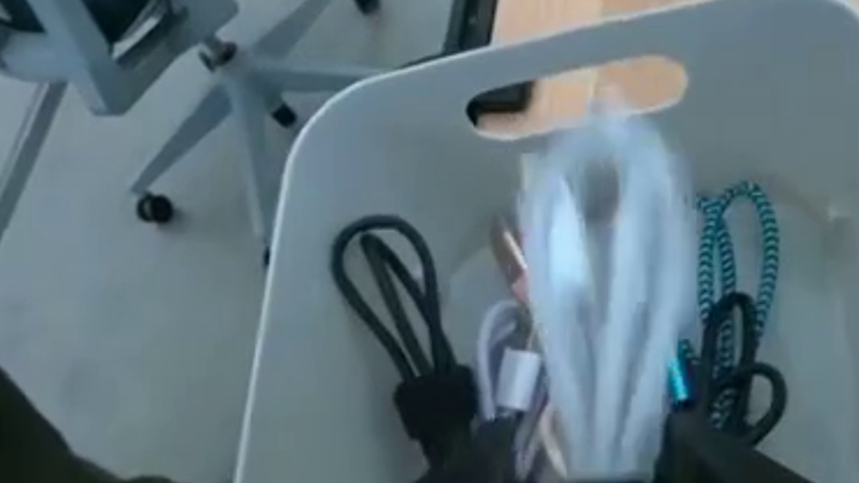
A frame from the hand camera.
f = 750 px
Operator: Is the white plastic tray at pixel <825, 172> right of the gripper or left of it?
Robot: right
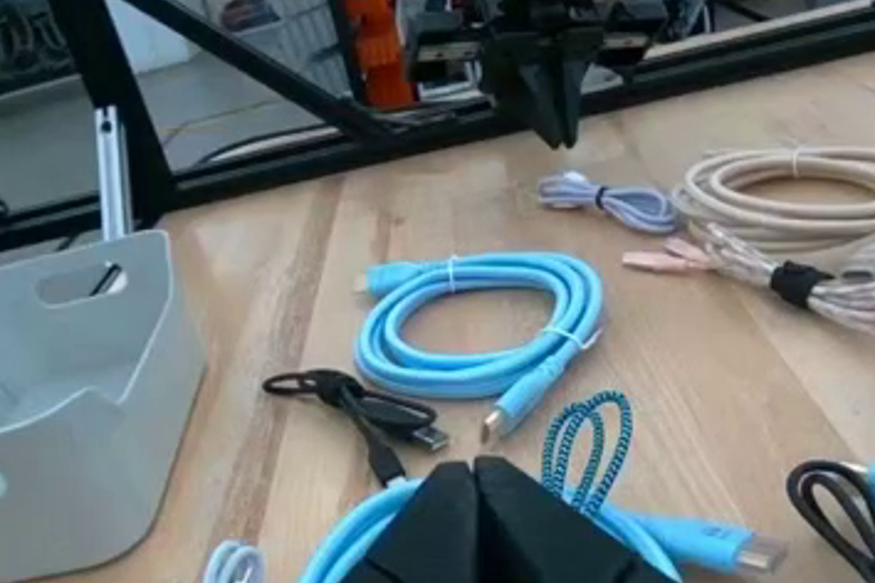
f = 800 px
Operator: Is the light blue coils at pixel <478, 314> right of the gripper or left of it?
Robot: right
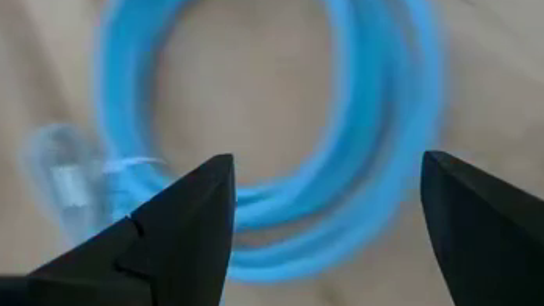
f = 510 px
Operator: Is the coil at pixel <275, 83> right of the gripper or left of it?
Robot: left
